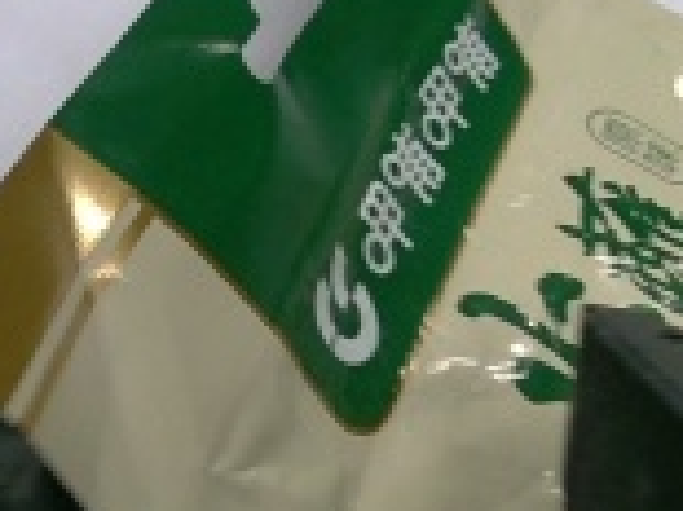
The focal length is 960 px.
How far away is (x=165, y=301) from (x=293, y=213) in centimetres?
2.2

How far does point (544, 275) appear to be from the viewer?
137 mm

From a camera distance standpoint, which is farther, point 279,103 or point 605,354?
point 279,103

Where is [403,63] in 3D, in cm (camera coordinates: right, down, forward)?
(0.8, -2.6, 13.4)

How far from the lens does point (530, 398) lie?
0.118 metres

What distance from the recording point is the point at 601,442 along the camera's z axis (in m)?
0.090

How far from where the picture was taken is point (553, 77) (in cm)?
15.9

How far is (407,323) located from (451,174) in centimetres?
2.5

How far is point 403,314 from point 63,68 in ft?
0.238

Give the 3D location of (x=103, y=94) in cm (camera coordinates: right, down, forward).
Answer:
(-2.2, -1.5, 8.8)

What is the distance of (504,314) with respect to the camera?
13.2cm

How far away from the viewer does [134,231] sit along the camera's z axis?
0.096 m

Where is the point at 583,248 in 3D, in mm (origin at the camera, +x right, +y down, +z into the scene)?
(34, -1, 141)

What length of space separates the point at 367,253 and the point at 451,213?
0.019 m

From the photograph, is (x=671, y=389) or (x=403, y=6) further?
(x=403, y=6)

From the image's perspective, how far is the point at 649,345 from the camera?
0.089 m

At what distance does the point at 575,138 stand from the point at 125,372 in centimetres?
9.3

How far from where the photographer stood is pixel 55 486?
7.5cm

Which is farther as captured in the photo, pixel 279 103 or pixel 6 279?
pixel 279 103

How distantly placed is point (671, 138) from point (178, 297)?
91 millimetres

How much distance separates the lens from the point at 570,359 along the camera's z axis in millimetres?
121

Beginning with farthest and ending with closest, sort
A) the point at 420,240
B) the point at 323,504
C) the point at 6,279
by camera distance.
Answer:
1. the point at 420,240
2. the point at 323,504
3. the point at 6,279

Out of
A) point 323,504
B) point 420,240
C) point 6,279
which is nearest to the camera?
point 6,279
